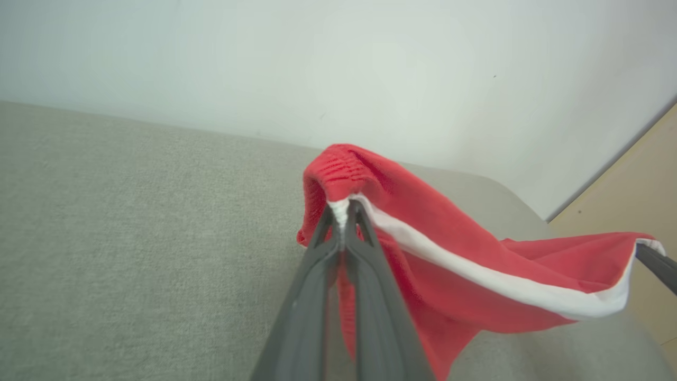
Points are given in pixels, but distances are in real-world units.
Euclidean distance the point at x=332, y=44 to the point at x=242, y=301 ... 18.2 inches
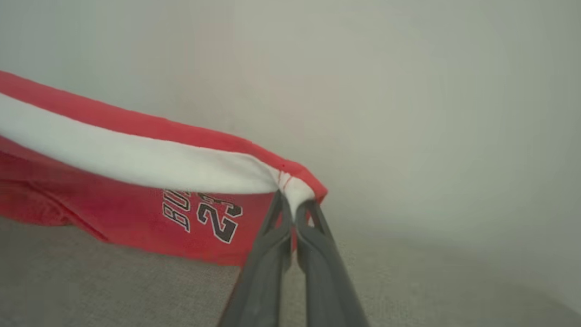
Euclidean distance the point at x=364, y=57 to the point at x=544, y=154 ... 9.4 inches
